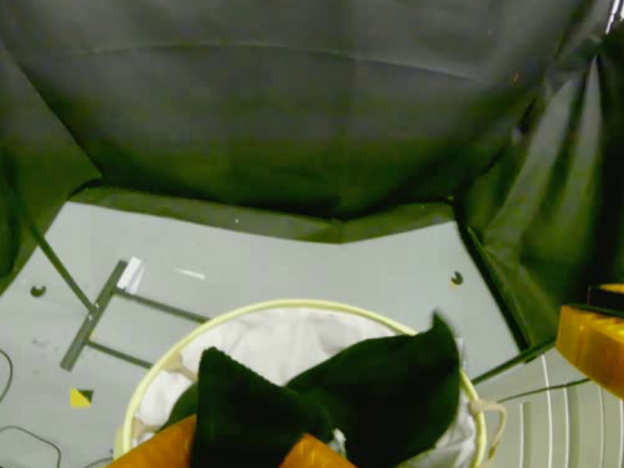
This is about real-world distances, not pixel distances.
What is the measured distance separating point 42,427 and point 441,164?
4.655ft

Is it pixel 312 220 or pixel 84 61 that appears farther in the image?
pixel 312 220

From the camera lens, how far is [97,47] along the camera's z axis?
745 mm

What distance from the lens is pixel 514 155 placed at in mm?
1187

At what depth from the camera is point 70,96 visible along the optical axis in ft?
2.759

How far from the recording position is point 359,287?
1149mm

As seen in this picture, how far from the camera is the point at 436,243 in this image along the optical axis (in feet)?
4.344

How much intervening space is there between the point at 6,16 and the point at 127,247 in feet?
2.634

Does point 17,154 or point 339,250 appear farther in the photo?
point 339,250

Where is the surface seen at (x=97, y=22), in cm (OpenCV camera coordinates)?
(-46.5, -55.7, 69.2)

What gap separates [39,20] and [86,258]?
0.749 meters

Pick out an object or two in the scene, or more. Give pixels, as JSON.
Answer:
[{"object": "white slatted panel", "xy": [577, 440]}, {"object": "round laundry hamper", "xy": [292, 307]}, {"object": "black knitted garment", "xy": [386, 385]}]

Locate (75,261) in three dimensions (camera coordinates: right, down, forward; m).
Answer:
(-0.659, 0.094, 0.970)

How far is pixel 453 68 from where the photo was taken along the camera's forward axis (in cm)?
91.4

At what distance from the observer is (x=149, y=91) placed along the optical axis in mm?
868

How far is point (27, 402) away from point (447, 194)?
4.872 ft

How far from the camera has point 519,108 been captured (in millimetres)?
1053
